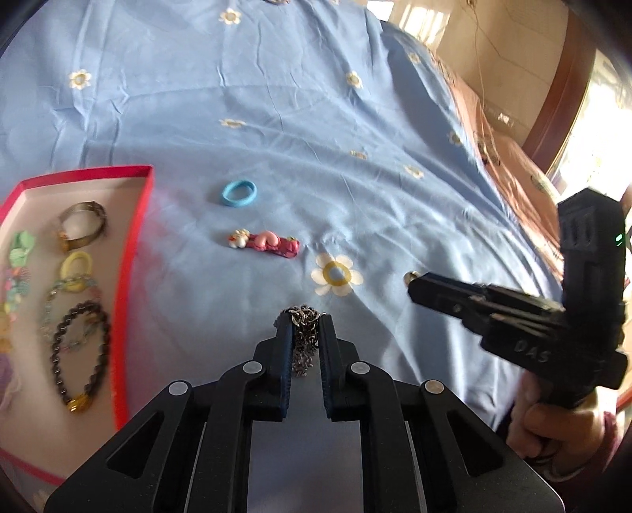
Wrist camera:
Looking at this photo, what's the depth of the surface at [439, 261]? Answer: Close to 24.1cm.
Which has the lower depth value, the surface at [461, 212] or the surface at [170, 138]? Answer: the surface at [170, 138]
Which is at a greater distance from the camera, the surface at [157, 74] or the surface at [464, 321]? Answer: Farther: the surface at [157, 74]
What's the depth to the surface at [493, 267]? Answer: I'd say 26.9cm.
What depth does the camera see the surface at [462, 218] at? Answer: That's 33.3cm.
